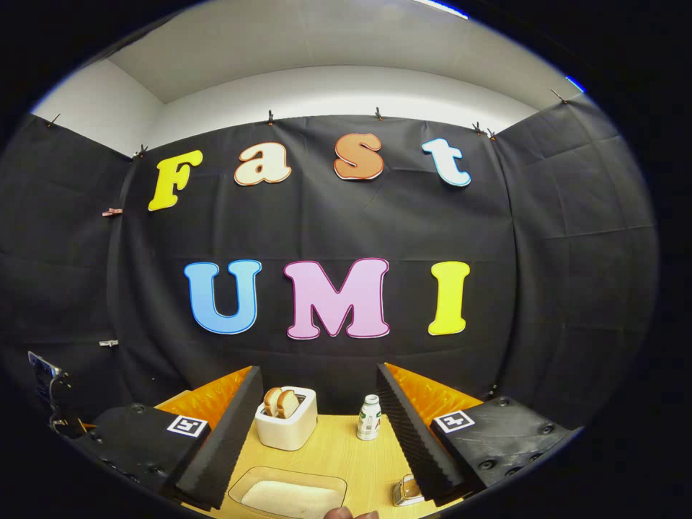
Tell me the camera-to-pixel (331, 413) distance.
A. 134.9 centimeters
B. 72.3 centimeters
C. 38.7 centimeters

B

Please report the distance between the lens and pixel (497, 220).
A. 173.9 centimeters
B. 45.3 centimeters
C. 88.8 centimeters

C

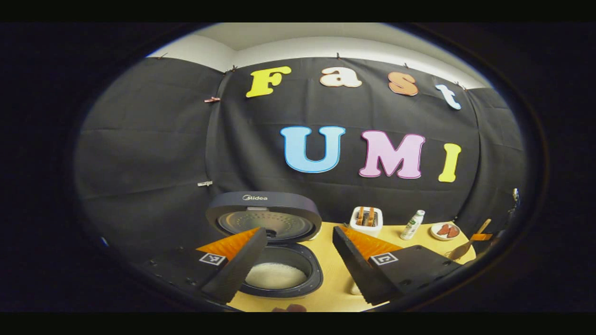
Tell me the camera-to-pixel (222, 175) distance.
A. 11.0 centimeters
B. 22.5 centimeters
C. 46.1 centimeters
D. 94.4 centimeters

D

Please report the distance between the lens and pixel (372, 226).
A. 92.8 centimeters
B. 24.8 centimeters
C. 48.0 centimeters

C

